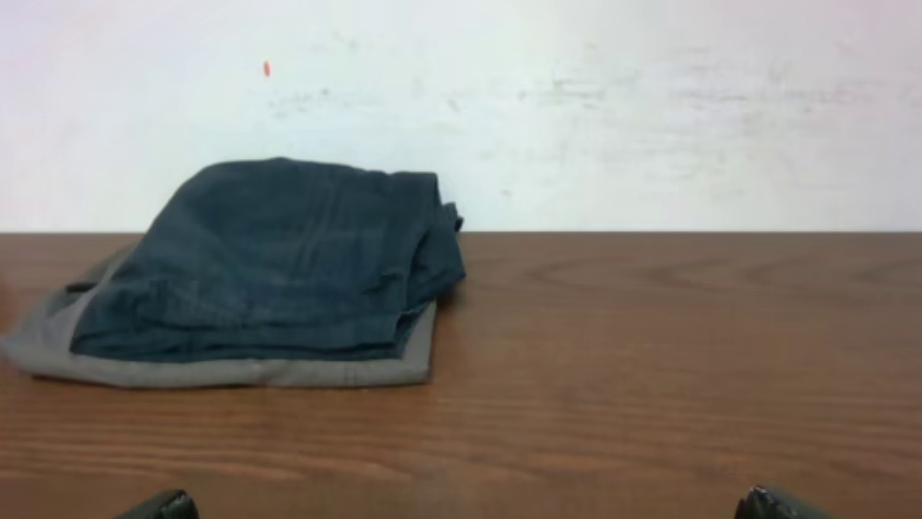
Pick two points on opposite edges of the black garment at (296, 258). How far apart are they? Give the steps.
Actual size ≈ 24.4 cm
Edge pixels: (129, 260), (460, 257)
Size in the image = √((460 − 129)² + (260 − 257)²) = 331 px
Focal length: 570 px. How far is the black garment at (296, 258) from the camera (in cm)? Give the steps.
Depth = focal length × actual size ÷ size in the image = 570 × 24.4 ÷ 331 = 42.0 cm
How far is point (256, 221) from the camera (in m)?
0.49
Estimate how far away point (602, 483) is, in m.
0.32
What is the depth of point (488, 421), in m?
0.36
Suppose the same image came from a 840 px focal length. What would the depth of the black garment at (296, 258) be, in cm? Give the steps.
Depth = focal length × actual size ÷ size in the image = 840 × 24.4 ÷ 331 = 61.9 cm
